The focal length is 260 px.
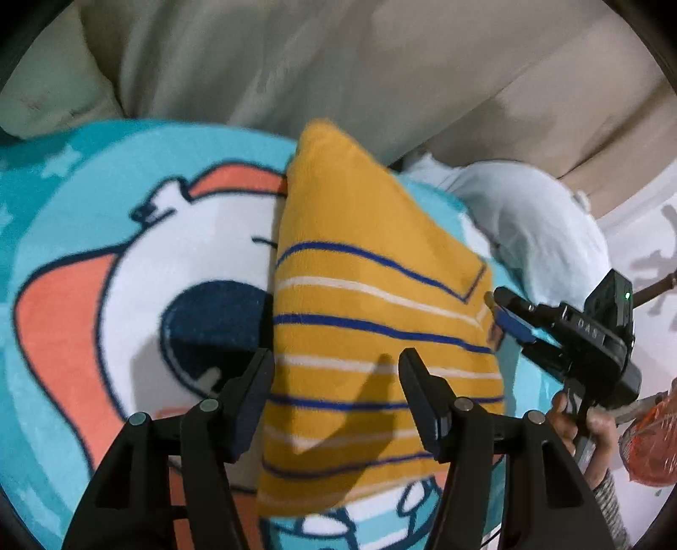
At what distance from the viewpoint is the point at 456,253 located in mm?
222

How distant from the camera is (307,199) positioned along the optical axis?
164 mm

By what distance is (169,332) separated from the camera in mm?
145

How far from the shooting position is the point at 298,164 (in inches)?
7.20

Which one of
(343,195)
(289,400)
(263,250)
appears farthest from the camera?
(263,250)

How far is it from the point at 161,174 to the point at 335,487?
26.9 centimetres

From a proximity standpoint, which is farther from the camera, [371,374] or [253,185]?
[253,185]

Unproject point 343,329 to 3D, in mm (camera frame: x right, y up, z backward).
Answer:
(2, -23, -132)

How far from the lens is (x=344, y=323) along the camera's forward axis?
0.436ft

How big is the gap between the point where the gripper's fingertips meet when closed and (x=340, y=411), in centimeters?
3.1

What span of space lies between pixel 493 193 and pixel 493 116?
114mm

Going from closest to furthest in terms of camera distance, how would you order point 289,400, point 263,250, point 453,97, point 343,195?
point 289,400
point 343,195
point 263,250
point 453,97

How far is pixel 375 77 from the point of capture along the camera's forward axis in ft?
0.697

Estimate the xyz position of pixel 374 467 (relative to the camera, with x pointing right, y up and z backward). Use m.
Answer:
(0.021, -0.109, -0.126)

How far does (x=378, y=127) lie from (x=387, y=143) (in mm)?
34

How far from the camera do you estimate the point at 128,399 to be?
0.116 metres

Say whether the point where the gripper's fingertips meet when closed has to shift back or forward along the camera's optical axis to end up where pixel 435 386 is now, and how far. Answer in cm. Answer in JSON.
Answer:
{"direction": "back", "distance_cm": 4.8}

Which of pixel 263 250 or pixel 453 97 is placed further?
pixel 453 97

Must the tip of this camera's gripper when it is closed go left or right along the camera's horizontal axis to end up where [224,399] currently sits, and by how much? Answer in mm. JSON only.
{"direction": "left", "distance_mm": 37}

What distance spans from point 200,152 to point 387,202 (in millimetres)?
180

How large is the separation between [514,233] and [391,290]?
274 millimetres

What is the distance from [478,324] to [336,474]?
0.565 feet

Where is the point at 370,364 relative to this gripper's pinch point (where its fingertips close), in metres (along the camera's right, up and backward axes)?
(0.017, -0.007, -0.001)

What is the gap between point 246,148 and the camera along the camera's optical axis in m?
0.223

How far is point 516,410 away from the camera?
26.5 cm

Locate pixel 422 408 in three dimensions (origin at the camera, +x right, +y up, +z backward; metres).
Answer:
(0.028, -0.042, -0.079)

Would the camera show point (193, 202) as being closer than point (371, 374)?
No
